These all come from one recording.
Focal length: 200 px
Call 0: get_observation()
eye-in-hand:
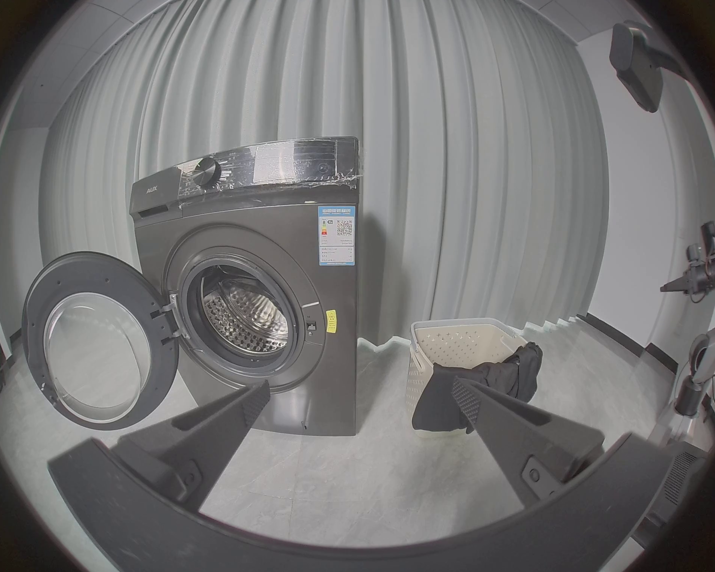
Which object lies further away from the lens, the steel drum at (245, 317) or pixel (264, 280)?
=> the steel drum at (245, 317)
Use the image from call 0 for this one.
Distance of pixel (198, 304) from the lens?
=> 464 millimeters
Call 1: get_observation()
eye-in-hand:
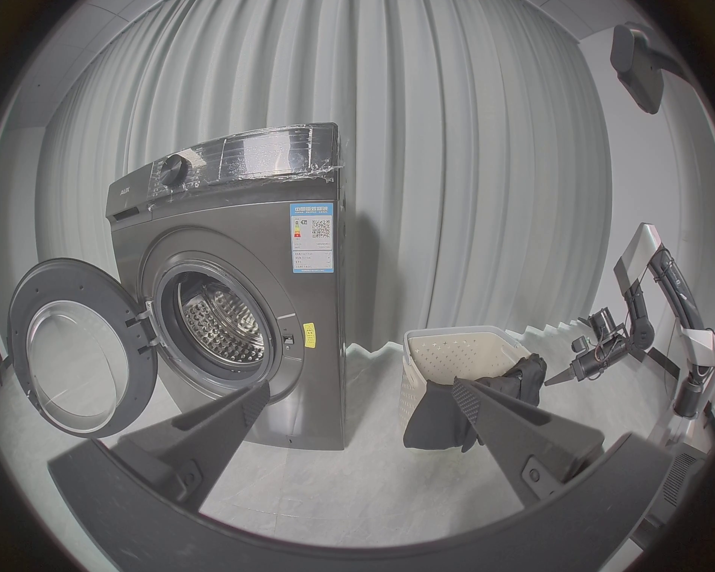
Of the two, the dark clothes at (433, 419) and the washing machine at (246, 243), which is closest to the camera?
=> the washing machine
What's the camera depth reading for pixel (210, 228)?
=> 286 millimeters
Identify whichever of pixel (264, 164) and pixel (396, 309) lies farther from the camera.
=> pixel (396, 309)
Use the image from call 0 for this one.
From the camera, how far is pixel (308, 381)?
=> 477 millimeters
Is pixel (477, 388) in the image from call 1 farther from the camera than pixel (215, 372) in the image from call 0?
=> no
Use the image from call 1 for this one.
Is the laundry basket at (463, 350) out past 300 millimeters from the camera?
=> yes
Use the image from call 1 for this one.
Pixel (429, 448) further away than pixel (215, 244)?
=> yes
